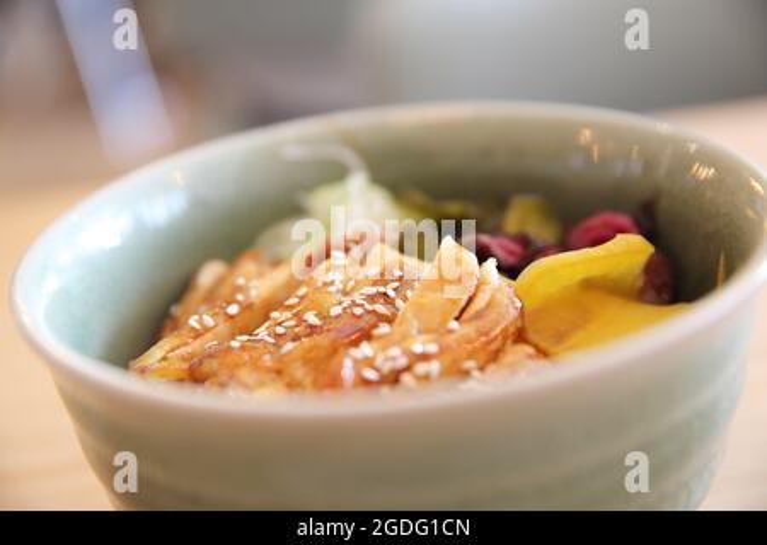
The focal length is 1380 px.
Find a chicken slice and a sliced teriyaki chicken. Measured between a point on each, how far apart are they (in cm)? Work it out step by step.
Chicken slice: at (445, 339), depth ≈ 24.8 cm
Sliced teriyaki chicken: at (343, 324), depth ≈ 26.2 cm
Offset in the image plane ≈ 1.9 cm
Depth offset = 26.2 - 24.8 = 1.4 cm
Distance = √(offset in the image plane² + depth offset²) = √(1.9² + 1.4²) = 2.4 cm
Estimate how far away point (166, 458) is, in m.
0.228
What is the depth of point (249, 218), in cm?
34.3
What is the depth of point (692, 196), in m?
0.294
